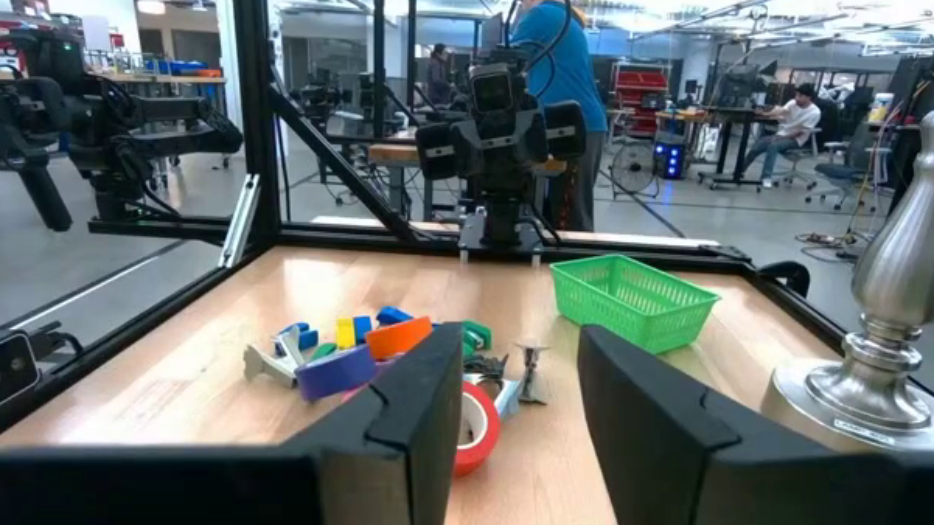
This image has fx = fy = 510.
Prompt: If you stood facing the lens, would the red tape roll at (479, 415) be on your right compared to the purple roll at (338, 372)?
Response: no

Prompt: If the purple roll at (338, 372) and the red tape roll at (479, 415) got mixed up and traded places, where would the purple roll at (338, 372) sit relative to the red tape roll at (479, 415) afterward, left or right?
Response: right

